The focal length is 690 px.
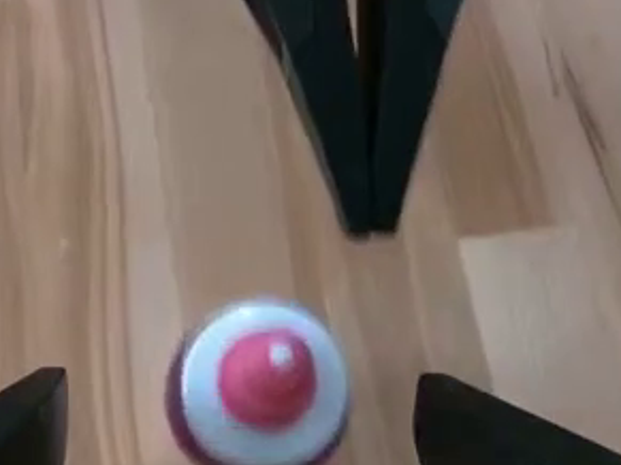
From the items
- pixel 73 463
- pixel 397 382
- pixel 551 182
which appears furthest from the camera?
pixel 551 182

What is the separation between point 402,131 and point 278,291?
0.090 metres

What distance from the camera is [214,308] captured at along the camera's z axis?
0.208 meters

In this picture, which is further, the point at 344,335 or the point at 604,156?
the point at 604,156

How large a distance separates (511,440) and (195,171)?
0.512 ft

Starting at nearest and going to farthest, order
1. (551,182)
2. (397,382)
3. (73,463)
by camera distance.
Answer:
(73,463) < (397,382) < (551,182)

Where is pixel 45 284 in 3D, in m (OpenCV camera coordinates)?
(-0.082, 0.016, 0.203)

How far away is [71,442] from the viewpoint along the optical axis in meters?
0.188

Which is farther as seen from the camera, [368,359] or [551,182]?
[551,182]

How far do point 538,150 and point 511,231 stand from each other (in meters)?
0.030

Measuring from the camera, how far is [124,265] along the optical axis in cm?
20.9

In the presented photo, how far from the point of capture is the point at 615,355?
0.220 meters

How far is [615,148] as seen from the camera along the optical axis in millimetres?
244

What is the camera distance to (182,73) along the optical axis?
234 mm

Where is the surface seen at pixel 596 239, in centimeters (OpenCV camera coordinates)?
(8.7, 0.3, 23.2)

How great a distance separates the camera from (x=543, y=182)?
0.237 metres

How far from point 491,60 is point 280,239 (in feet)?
0.317

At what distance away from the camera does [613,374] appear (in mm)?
218

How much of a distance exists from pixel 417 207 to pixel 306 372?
0.128 m

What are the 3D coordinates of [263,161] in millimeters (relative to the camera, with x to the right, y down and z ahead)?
(-16, -23, 227)

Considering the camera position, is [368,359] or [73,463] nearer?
[73,463]

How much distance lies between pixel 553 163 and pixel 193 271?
121mm

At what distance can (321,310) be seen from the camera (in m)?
0.212
